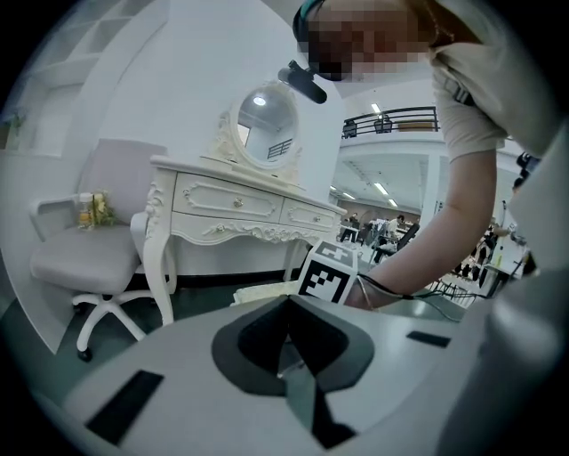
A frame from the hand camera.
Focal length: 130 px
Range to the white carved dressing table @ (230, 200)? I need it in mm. Maybe 420 millimeters.
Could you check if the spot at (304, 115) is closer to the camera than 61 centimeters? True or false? false
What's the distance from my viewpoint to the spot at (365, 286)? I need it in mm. Estimated at 163 millimeters.
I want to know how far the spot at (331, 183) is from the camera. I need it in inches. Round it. The camera is 50 inches from the spot at (331, 183).
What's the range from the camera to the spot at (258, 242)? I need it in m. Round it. About 1.02 meters.
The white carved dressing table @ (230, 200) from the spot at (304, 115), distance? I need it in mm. roughly 1013 millimeters
